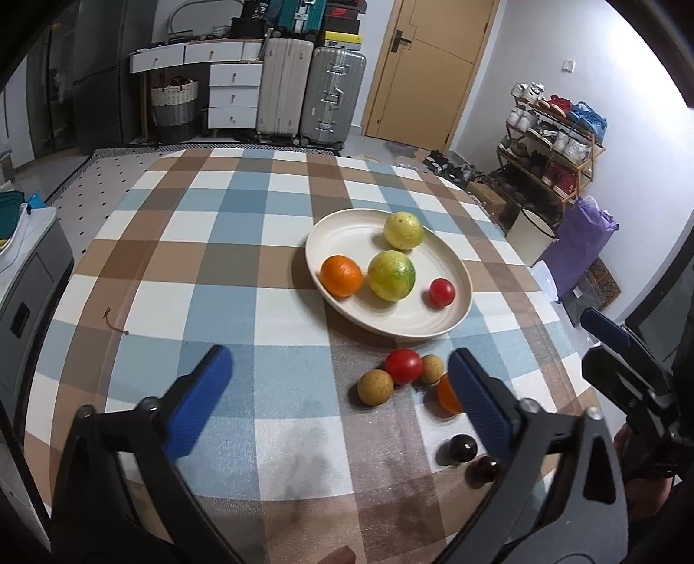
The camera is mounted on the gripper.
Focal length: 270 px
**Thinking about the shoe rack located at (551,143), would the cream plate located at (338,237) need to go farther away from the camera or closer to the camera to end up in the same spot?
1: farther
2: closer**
1

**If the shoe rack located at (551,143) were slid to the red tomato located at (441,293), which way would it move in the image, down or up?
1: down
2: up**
1

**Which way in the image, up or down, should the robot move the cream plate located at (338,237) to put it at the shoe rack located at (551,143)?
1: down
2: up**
2

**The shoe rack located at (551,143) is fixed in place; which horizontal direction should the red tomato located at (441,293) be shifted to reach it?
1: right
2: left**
1

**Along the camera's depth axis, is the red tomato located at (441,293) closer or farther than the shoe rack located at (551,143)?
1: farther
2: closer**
2

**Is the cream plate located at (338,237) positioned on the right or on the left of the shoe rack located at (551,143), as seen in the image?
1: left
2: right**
1

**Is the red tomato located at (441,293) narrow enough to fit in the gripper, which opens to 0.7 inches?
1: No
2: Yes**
1

